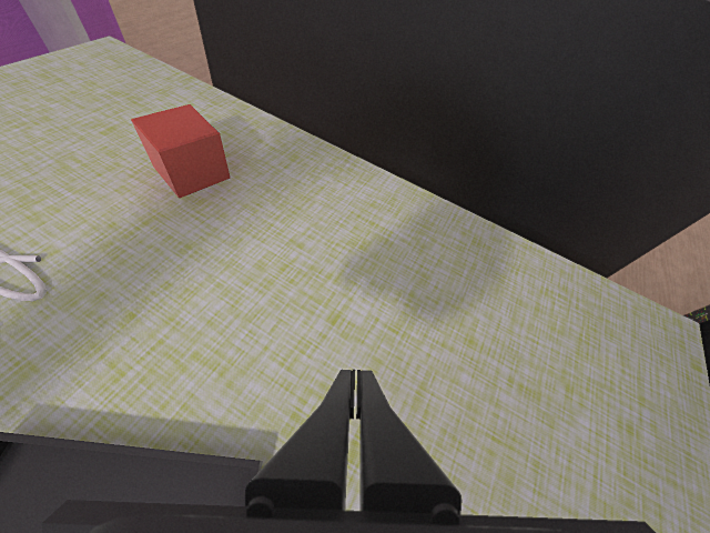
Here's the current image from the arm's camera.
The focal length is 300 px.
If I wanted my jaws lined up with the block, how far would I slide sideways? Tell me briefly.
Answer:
About 5.6 in to the left.
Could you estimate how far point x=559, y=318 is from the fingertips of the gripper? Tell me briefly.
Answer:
It measures 8.7 in.
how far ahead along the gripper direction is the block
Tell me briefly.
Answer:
About 4.8 in along the axis.
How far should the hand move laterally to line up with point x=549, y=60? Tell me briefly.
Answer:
Roughly 8.3 in to the right.
